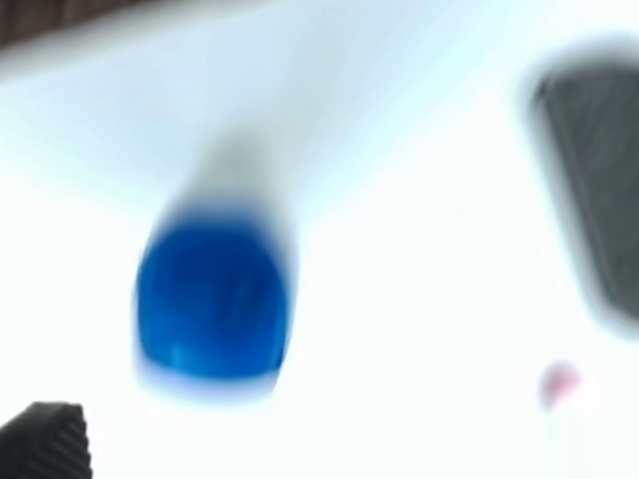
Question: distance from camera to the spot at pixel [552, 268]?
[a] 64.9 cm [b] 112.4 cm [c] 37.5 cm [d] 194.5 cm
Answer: c

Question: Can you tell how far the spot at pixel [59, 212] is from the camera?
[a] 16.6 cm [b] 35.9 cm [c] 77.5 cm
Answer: b

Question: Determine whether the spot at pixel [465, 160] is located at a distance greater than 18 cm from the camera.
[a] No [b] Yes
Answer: b

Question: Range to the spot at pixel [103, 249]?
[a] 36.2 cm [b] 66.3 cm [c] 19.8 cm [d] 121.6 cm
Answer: a

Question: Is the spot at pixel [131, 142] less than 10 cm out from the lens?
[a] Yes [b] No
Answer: b

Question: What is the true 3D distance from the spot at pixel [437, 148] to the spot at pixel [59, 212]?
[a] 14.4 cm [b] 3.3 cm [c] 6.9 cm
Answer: a

